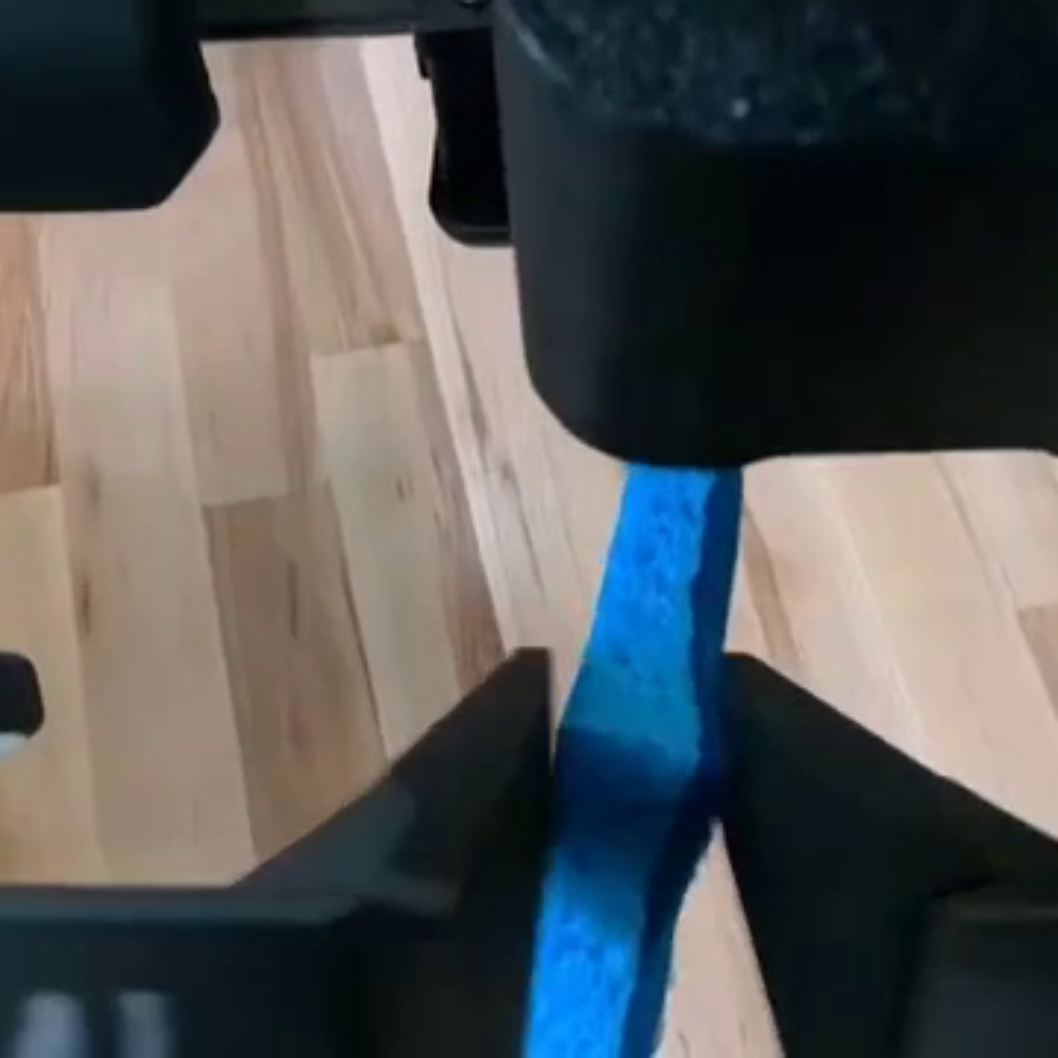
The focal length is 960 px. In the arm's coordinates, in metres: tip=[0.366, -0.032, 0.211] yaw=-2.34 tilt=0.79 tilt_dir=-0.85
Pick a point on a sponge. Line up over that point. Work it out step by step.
Sponge: pixel (642, 706)
Where the gripper would land: (649, 702)
Offset right in the image ≈ -0.003 m
Offset up in the image ≈ -0.004 m
Image right, in the arm's axes = (cos(yaw), sin(yaw)) = (cos(-2.34), sin(-2.34)) = (-0.696, -0.718)
Image up, in the arm's axes = (-sin(yaw), cos(yaw)) = (0.718, -0.696)
Move = offset right * image right + offset up * image up = -0.003 * (-0.696, -0.718) + (-0.004) * (0.718, -0.696) = (-0.001, 0.005) m
Goal = tip + move = (0.366, -0.032) + (-0.001, 0.005) = (0.365, -0.027) m
Distance to move = sqrt((-0.001)^2 + 0.005^2) = 0.005 m
Lined up already (within 0.02 m)? 0.005 < 0.02, so yes
